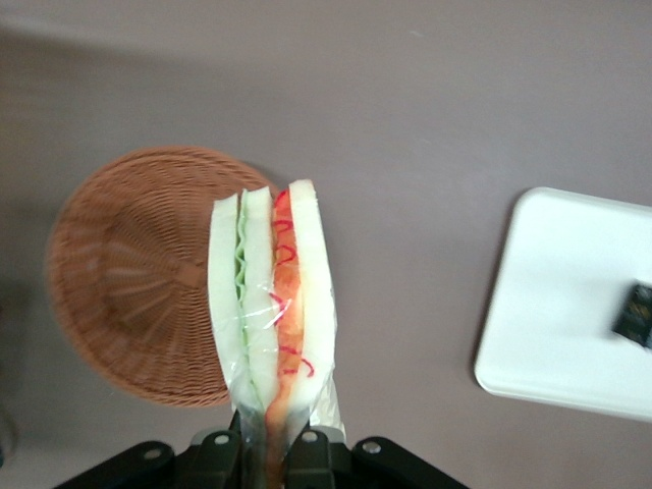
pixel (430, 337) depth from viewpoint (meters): 0.502
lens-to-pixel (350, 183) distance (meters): 0.471
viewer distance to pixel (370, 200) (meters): 0.474
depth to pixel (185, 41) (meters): 0.443
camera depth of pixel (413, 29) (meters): 0.446
